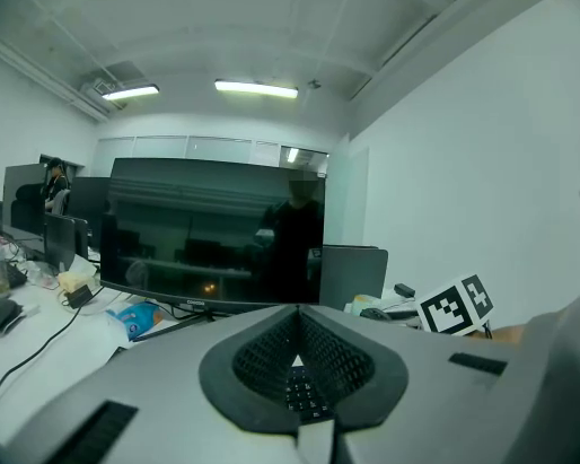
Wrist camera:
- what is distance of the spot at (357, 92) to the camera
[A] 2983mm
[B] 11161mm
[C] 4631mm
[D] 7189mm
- [A] 2983mm
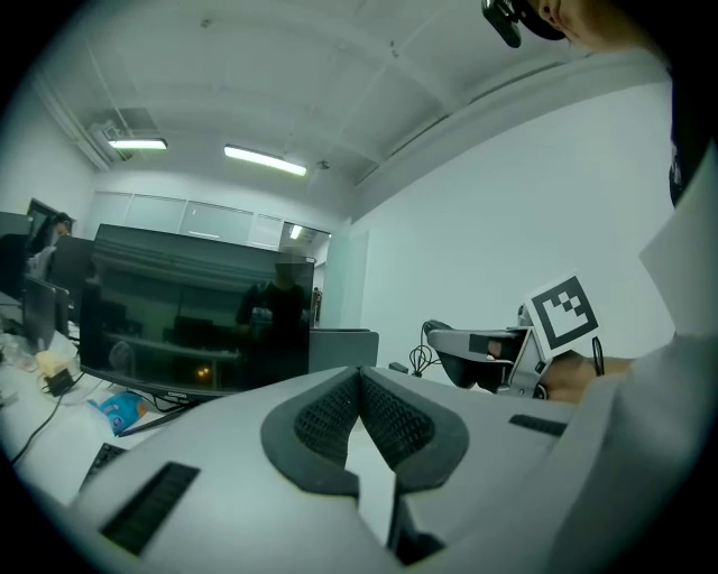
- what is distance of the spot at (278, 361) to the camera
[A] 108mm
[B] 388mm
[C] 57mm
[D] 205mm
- [B] 388mm
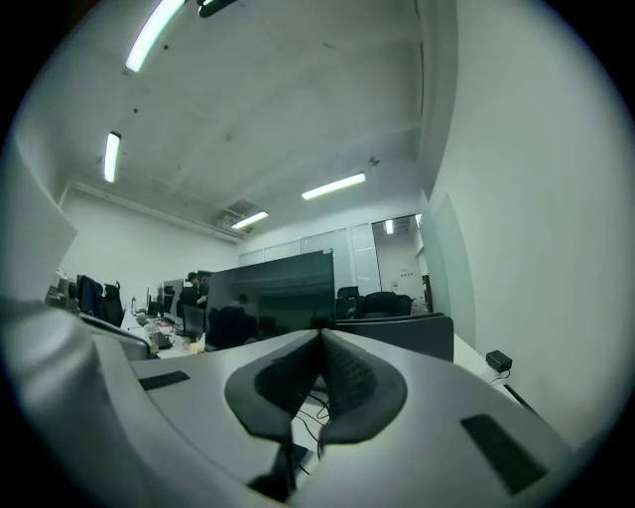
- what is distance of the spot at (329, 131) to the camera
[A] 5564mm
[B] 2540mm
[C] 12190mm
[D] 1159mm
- [B] 2540mm
